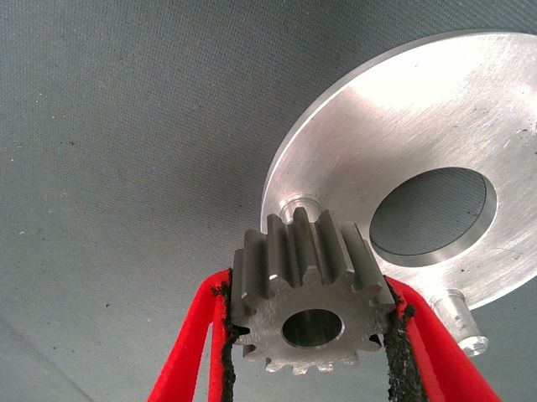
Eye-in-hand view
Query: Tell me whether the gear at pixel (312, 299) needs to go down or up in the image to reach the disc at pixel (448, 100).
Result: Up
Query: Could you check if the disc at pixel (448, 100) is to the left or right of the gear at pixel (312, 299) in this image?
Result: Right
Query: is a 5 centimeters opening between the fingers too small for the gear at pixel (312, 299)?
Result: No
